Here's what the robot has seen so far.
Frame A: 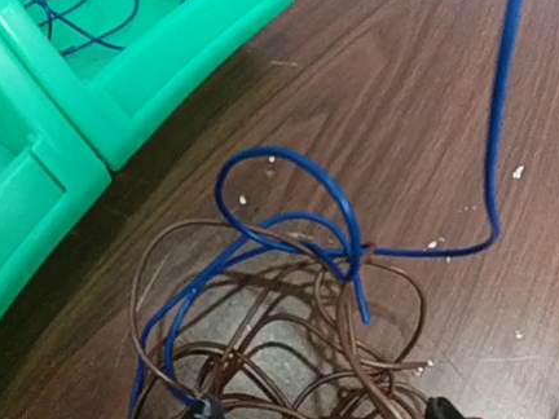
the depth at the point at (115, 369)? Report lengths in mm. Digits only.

135

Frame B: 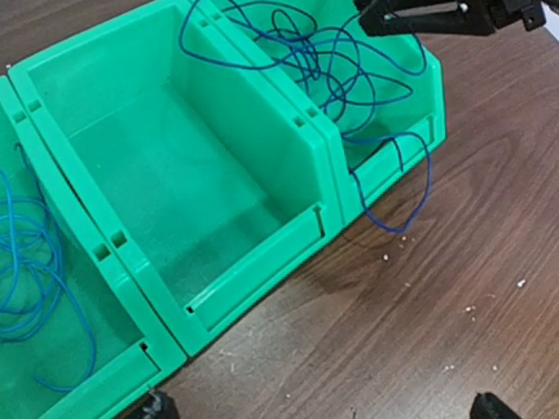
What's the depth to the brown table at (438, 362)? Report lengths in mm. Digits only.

272

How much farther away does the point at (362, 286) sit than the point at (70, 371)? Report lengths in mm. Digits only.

62

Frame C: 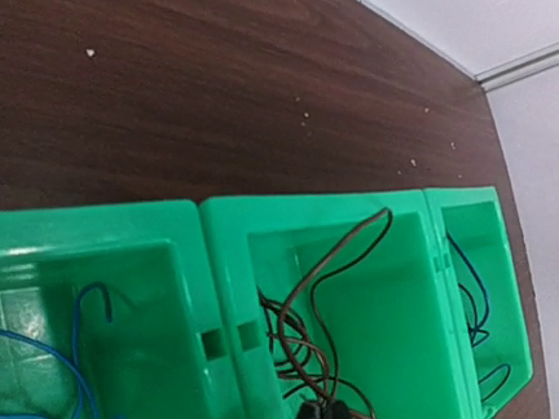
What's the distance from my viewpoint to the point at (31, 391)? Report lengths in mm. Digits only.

127

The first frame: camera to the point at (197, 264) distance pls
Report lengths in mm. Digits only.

154

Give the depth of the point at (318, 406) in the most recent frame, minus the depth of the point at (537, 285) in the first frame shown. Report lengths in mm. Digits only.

-65

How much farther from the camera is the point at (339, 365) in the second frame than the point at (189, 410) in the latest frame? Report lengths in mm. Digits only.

161

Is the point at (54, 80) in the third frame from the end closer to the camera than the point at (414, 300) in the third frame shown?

yes

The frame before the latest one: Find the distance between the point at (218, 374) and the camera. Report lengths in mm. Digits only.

244

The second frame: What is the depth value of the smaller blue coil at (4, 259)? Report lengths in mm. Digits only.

238

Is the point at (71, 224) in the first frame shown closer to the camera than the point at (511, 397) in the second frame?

yes

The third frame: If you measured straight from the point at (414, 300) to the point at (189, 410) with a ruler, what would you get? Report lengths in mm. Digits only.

121

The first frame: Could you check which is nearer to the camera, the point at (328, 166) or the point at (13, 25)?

point at (13, 25)

